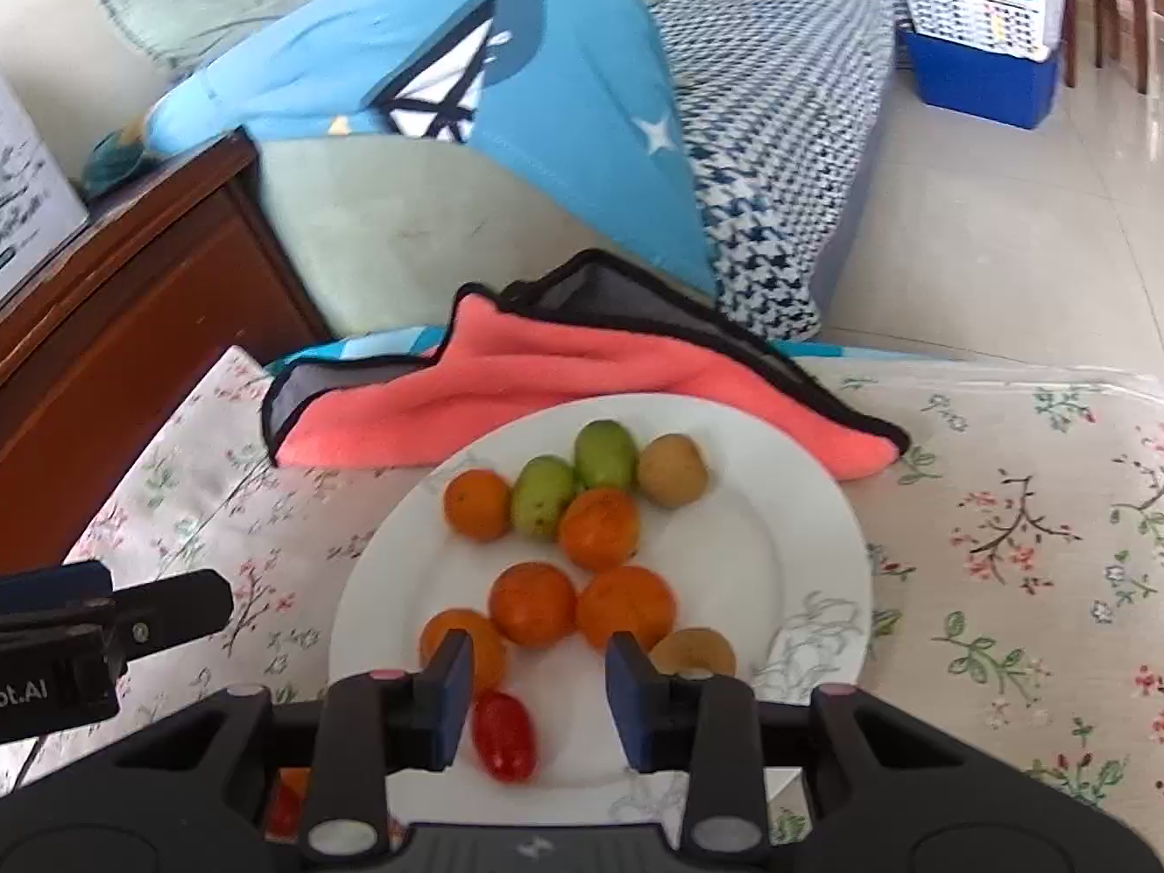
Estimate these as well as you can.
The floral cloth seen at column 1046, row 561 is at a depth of 18.5 cm.
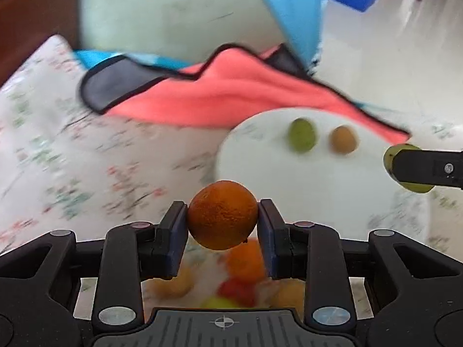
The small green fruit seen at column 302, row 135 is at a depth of 34.5 cm.
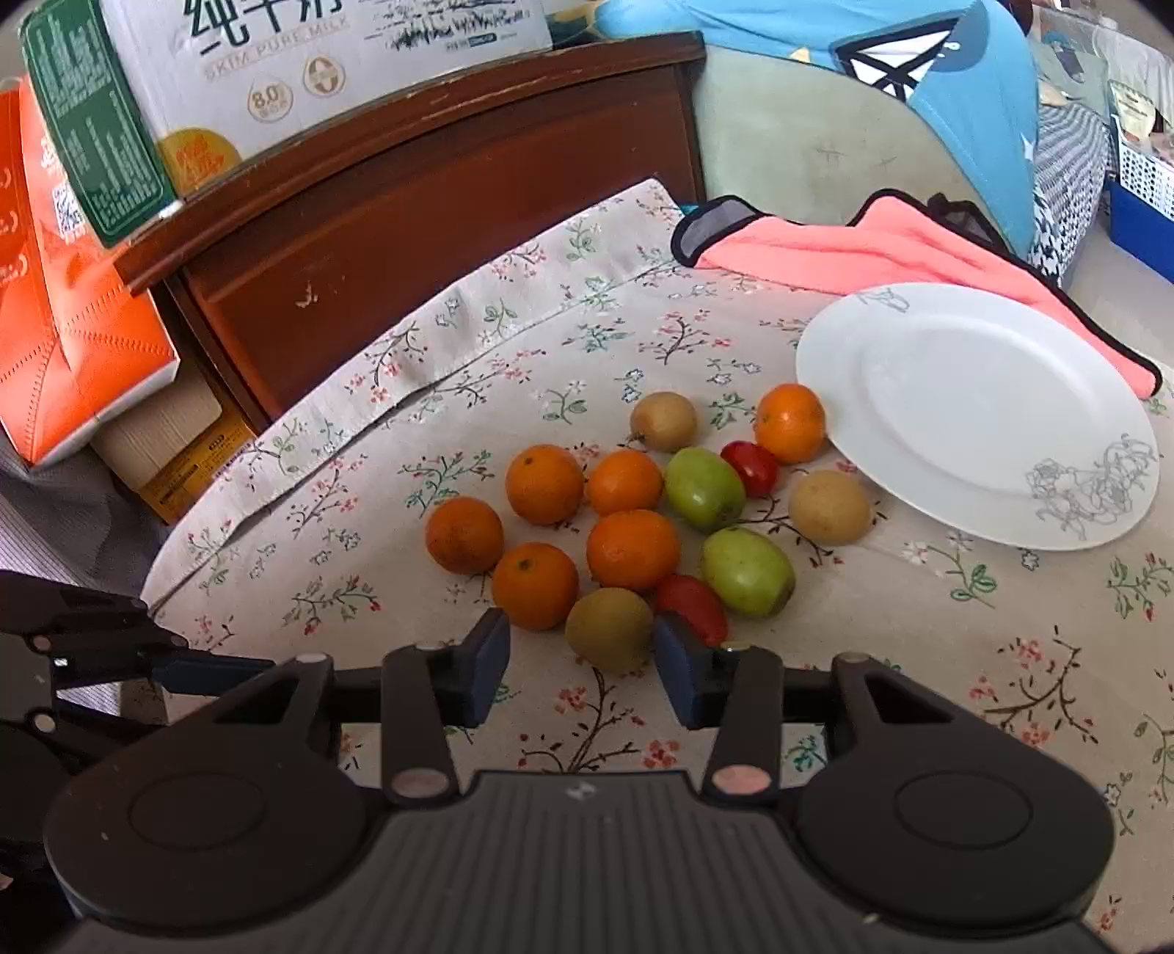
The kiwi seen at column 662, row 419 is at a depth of 22.9 cm.
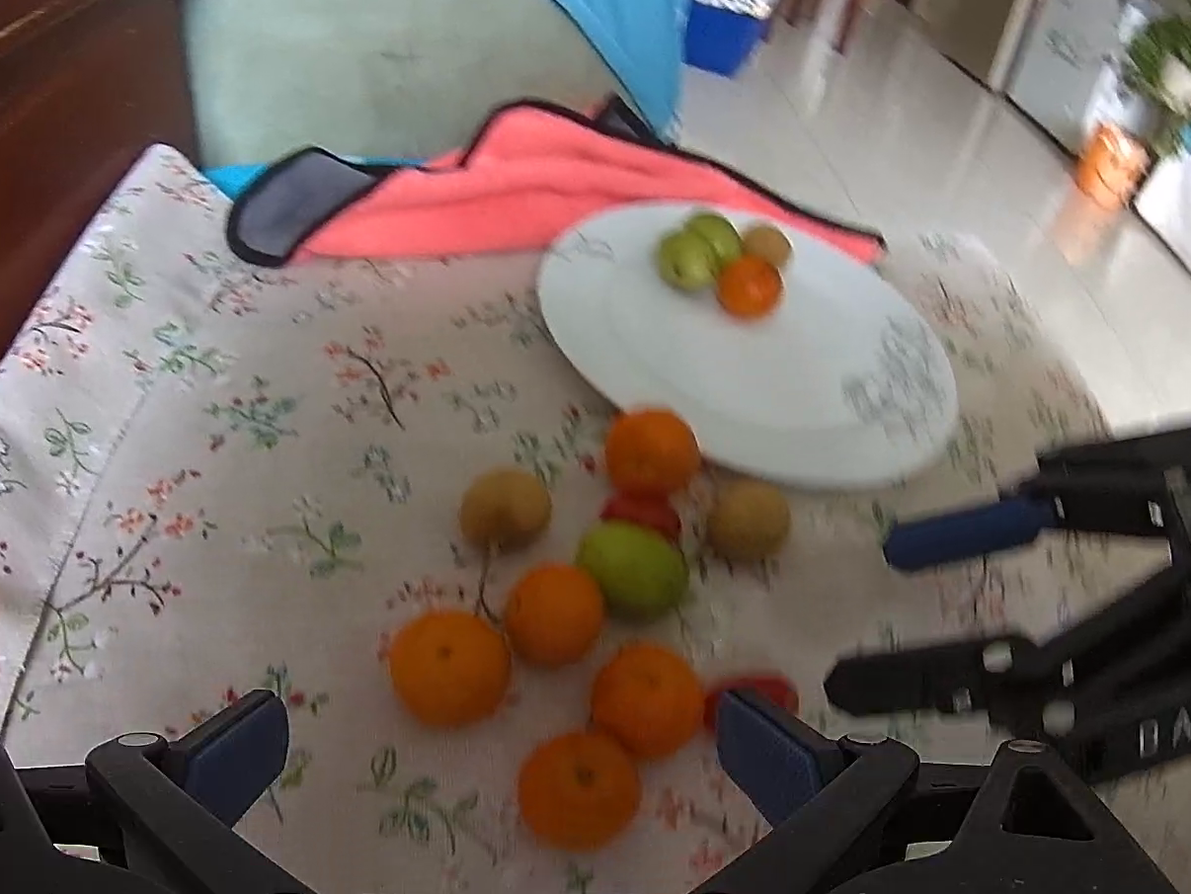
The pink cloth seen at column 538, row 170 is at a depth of 35.2 cm.
